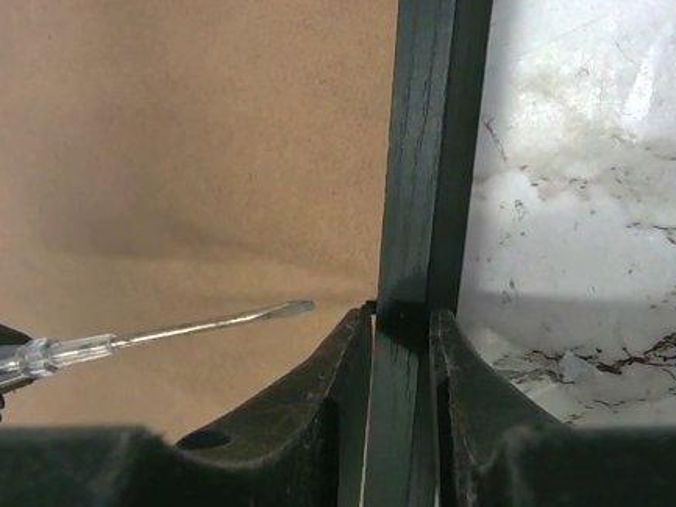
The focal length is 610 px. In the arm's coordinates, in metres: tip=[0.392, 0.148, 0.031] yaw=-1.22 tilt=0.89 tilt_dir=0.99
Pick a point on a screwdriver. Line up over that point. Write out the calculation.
Screwdriver: pixel (11, 368)
Where the gripper would land: (411, 318)
Offset right in the image ≈ -0.081 m
Offset up in the image ≈ -0.013 m
Image right, in the arm's axes = (cos(yaw), sin(yaw)) = (cos(-1.22), sin(-1.22)) = (0.344, -0.939)
Image up, in the arm's axes = (-sin(yaw), cos(yaw)) = (0.939, 0.344)
Move = offset right · image right + offset up · image up = -0.081 · (0.344, -0.939) + (-0.013) · (0.939, 0.344) = (-0.040, 0.072) m
Target = tip + move = (0.392, 0.148) + (-0.040, 0.072) = (0.352, 0.220) m
Distance to move = √((-0.040)² + 0.072²) = 0.082 m
Lined up before the move (within 0.02 m)? 0.082 ≥ 0.02, so no
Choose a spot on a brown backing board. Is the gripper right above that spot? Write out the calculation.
Brown backing board: pixel (158, 139)
Where the gripper would land: (411, 318)
Offset right in the image ≈ -0.103 m
Offset up in the image ≈ 0.043 m
Image right, in the arm's axes = (cos(yaw), sin(yaw)) = (cos(-1.22), sin(-1.22)) = (0.344, -0.939)
Image up, in the arm's axes = (-sin(yaw), cos(yaw)) = (0.939, 0.344)
Move = offset right · image right + offset up · image up = -0.103 · (0.344, -0.939) + 0.043 · (0.939, 0.344) = (0.005, 0.112) m
Target = tip + move = (0.392, 0.148) + (0.005, 0.112) = (0.397, 0.260) m
Distance to move = √(0.005² + 0.112²) = 0.112 m
Lined up (within 0.02 m)? 0.112 ≥ 0.02, so no
